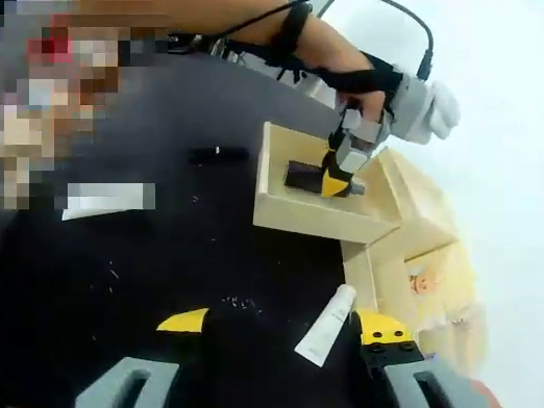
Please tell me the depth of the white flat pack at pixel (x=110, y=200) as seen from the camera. Somewhere near 19.7 centimetres.
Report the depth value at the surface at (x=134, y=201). The surface at (x=134, y=201) sits about 21.0 centimetres away.
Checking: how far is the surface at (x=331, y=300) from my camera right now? It's roughly 26.3 centimetres from the lens.
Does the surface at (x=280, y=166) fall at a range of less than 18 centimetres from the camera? No.
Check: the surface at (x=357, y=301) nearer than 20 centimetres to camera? No.
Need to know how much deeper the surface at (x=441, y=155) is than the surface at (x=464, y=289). 17.8 centimetres farther.
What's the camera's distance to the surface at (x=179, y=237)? It's about 23.4 centimetres away.
